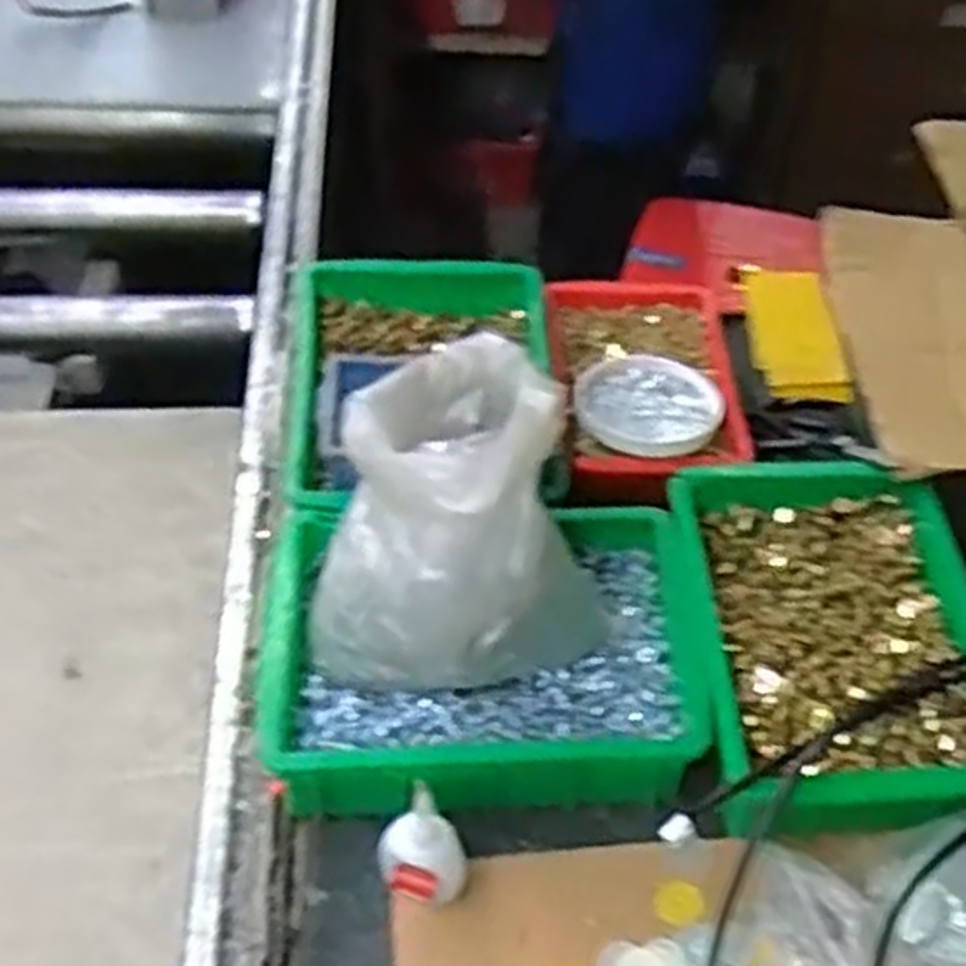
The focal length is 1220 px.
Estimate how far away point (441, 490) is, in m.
0.615
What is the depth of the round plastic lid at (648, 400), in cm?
86.7
